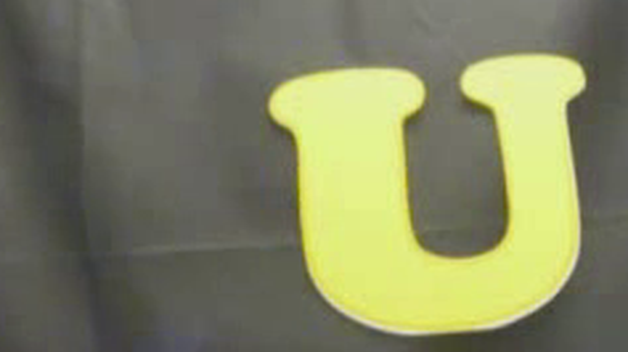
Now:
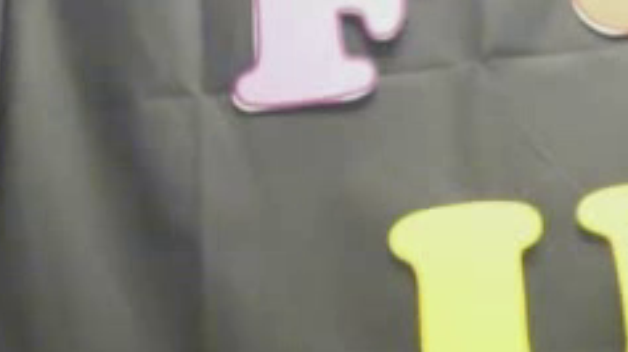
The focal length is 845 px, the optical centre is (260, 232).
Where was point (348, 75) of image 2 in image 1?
out of view
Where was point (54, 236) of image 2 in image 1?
out of view
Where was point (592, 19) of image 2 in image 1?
out of view
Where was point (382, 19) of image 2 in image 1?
out of view
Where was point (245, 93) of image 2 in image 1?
out of view
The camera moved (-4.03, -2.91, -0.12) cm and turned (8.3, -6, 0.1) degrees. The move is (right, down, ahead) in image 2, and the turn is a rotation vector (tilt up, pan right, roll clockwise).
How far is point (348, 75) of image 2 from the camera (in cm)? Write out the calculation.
Same point in image 1: out of view, so can't triangulate
Depth by eye ≈ 108.5 cm
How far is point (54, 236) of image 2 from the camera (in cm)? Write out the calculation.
Same point in image 1: out of view, so can't triangulate
Depth by eye ≈ 110.1 cm
